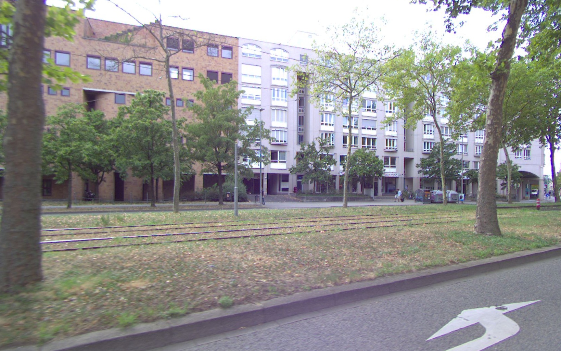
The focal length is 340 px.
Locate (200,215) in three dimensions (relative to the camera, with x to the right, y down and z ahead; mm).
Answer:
(-3484, 1684, 14714)

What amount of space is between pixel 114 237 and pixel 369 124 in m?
46.6

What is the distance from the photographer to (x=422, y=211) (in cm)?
1815

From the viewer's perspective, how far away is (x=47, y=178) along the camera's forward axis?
4062 cm

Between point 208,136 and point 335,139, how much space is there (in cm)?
2456

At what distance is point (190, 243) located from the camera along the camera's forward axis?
7337 millimetres

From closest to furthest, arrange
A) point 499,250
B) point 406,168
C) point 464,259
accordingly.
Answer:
point 464,259 → point 499,250 → point 406,168

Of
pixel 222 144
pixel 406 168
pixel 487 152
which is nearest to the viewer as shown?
pixel 487 152

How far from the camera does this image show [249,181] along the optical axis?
60.3 meters

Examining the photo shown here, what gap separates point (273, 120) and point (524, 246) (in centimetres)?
3977

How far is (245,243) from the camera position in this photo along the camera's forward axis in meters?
7.63

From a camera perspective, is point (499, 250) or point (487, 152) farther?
point (487, 152)

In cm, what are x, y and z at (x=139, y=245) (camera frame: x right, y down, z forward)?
(-316, 151, 763)

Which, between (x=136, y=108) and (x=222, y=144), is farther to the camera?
(x=222, y=144)

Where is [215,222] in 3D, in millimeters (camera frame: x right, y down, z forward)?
(-2539, 1742, 13120)

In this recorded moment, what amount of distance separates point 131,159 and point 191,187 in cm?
2075

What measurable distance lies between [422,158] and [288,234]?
4467 cm

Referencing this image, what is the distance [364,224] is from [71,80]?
9713mm

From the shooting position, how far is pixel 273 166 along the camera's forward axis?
4576 cm

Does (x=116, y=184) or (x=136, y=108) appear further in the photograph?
(x=116, y=184)

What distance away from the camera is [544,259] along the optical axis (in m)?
6.74

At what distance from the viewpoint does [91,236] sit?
922cm

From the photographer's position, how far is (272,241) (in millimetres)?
7643
